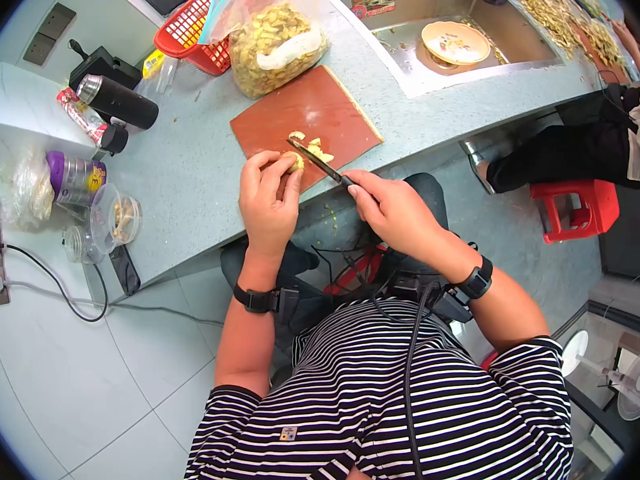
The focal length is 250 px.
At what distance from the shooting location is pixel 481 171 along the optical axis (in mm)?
1002

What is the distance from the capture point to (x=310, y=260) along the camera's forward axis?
3.550 feet

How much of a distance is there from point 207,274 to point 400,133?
0.879 m

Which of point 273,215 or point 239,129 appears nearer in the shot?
point 273,215

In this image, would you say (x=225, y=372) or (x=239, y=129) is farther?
(x=239, y=129)

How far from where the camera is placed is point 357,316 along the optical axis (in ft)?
1.353

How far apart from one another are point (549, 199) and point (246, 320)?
5.641ft

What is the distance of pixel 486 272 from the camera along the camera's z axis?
10.44 inches

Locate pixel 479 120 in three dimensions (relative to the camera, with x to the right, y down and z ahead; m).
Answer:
(0.288, -0.212, 0.334)

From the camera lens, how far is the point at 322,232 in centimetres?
116.0

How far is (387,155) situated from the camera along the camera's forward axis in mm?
363

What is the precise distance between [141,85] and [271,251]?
56.3 centimetres

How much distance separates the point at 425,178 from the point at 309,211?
65.3 cm

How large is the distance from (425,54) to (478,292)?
0.695 meters

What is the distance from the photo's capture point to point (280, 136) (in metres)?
0.375

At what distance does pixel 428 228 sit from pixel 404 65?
1.938 ft

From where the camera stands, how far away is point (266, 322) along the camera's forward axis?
382mm

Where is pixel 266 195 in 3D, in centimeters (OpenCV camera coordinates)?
(-6.9, -5.8, 31.0)

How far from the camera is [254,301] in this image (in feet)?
1.197

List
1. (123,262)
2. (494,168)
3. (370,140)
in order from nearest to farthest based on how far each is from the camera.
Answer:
(370,140), (123,262), (494,168)

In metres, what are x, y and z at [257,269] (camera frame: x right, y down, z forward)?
(-0.093, 0.044, 0.360)

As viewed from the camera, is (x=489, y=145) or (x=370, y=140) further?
(x=489, y=145)

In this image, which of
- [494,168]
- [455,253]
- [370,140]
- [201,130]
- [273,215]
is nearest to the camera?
[455,253]
